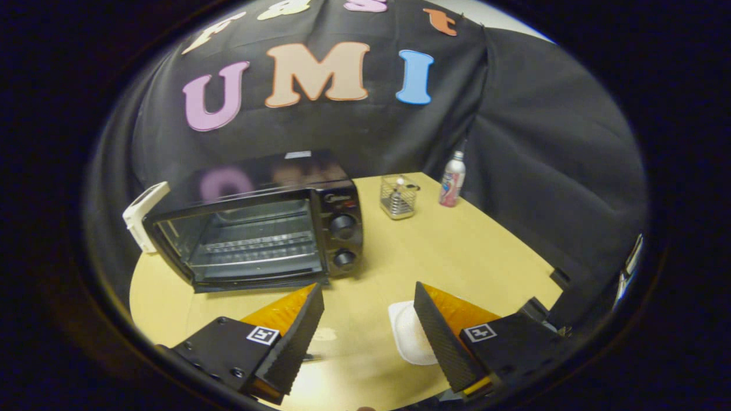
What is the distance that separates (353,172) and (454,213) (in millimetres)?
414

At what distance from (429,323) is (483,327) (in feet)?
0.14

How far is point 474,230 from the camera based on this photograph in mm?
452

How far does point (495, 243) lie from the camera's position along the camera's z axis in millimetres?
400

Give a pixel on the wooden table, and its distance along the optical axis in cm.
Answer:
[461, 251], 37.9 cm

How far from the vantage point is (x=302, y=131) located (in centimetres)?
58.5

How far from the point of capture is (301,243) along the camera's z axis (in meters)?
0.33

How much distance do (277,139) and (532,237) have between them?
1152mm

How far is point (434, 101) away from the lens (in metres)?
0.65

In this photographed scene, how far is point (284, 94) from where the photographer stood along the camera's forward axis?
0.49 metres

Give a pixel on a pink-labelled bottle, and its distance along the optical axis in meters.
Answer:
(452, 180), 0.517 meters

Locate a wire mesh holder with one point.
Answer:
(399, 197)

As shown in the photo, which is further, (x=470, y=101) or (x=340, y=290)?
(x=470, y=101)

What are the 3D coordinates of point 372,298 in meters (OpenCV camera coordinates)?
(0.011, 0.173, 0.276)

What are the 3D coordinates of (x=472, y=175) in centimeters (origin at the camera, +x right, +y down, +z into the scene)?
(55.4, -18.7, 88.1)

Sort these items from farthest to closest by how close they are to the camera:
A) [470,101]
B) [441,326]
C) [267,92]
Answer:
[470,101], [267,92], [441,326]

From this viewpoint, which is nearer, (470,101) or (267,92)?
(267,92)

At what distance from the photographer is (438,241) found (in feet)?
1.36

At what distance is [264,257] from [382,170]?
597mm

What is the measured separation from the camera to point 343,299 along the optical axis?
0.27 meters
